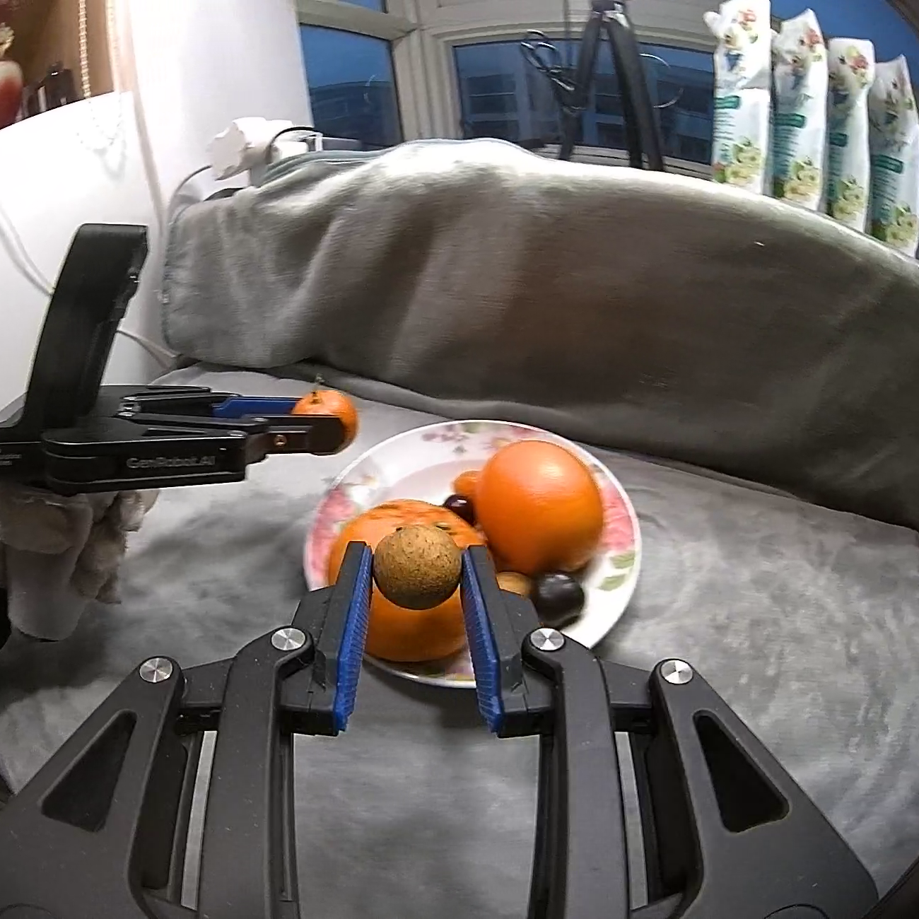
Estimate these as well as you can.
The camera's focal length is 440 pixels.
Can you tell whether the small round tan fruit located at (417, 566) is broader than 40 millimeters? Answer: no
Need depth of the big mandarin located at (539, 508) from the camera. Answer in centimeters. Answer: 19.0 centimeters
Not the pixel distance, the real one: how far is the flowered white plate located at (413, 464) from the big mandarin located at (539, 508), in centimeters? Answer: 10.7 centimeters
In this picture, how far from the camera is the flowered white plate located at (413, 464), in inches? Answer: 11.0 inches
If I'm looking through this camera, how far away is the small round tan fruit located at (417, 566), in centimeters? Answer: 10.9 centimeters
